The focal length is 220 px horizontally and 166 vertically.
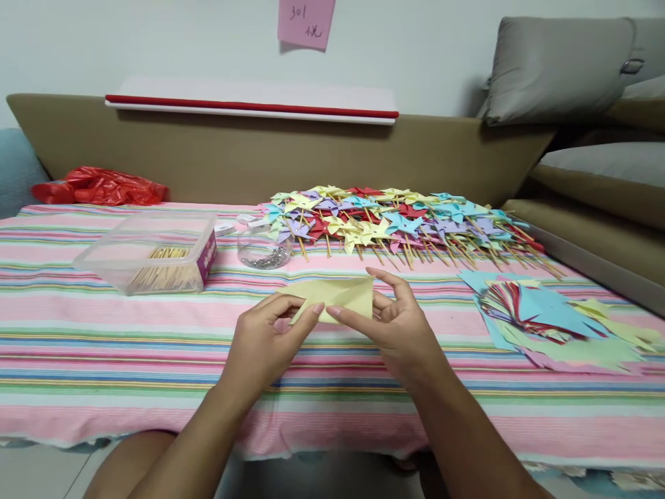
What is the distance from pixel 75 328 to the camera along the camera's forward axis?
0.271 m

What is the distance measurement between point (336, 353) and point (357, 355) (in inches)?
1.12

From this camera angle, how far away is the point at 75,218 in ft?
1.681

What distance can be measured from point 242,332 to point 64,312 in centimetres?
35.2

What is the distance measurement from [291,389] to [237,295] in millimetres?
196

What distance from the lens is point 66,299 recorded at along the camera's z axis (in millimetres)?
302

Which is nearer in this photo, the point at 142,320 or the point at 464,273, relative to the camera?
the point at 142,320

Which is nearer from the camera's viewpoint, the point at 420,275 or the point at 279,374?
the point at 279,374

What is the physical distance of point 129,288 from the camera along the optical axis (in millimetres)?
341

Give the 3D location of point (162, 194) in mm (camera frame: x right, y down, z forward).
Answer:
(-566, -241, 659)

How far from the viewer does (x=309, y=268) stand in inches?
18.92

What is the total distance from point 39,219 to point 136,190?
262mm

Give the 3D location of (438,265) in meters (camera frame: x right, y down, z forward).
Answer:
(0.236, 0.051, 0.552)

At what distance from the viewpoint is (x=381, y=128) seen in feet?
2.124

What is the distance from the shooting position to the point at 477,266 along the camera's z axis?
57.4 cm

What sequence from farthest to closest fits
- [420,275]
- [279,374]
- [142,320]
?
[420,275]
[142,320]
[279,374]

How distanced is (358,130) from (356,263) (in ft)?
1.678

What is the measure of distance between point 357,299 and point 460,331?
24.4 centimetres

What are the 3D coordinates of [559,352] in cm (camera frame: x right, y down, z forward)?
(32.2, 19.9, 37.6)

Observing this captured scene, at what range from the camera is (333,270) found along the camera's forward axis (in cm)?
48.5

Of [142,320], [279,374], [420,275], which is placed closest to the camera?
[279,374]

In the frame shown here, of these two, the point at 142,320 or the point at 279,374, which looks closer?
the point at 279,374

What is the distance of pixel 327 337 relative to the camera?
0.343 metres
